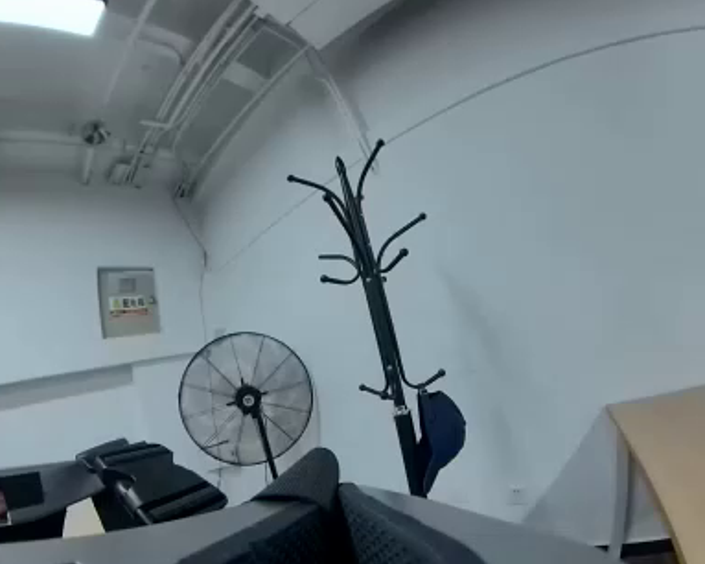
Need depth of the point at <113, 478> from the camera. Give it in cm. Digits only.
12.2

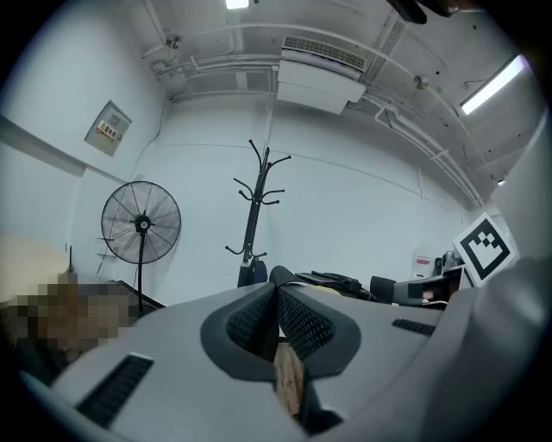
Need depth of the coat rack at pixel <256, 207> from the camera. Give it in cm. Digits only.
79.4

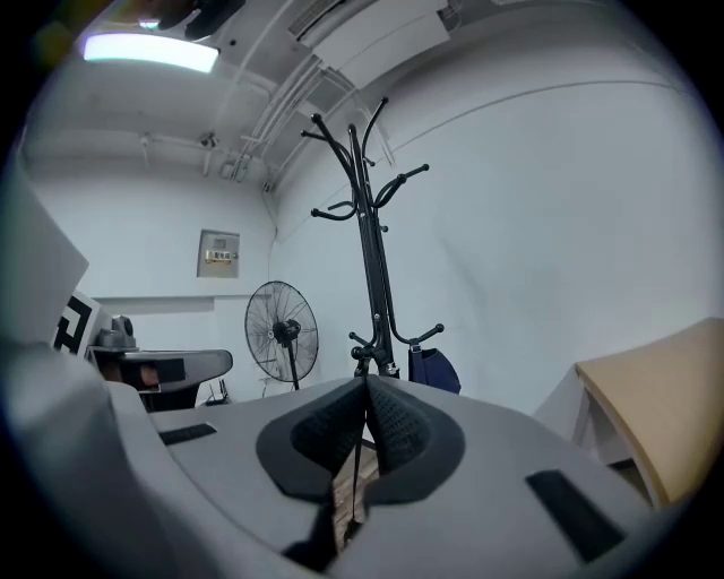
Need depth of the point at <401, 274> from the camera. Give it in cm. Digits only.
99.1

